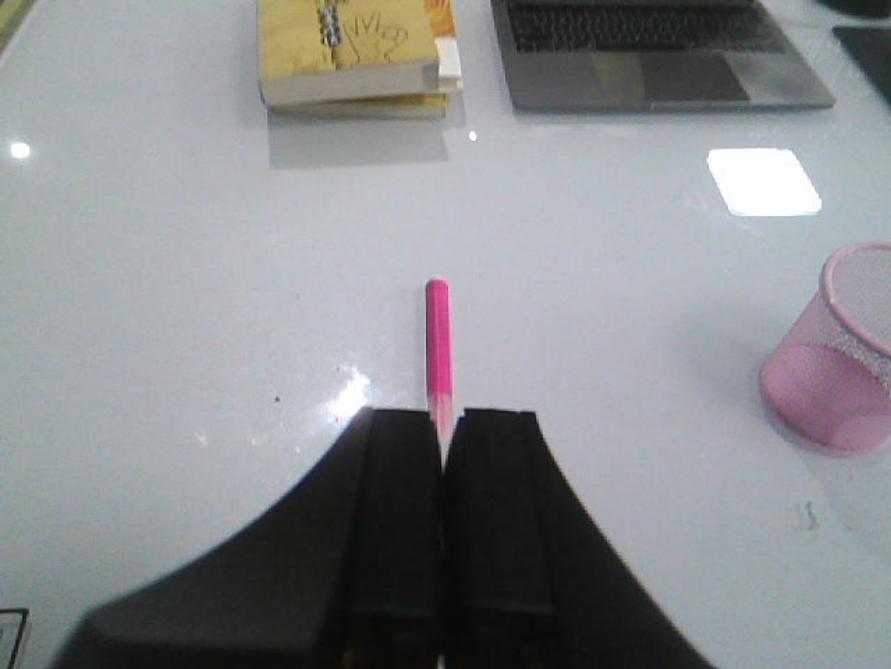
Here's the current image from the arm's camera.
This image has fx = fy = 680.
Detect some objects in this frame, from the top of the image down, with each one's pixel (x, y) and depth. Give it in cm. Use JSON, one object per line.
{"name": "yellow book", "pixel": [311, 50], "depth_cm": 57.0}
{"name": "laptop", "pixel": [557, 55], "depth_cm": 68.0}
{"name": "yellow book", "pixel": [423, 109], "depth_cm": 61.2}
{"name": "pink mesh pen holder", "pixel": [829, 378], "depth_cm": 38.0}

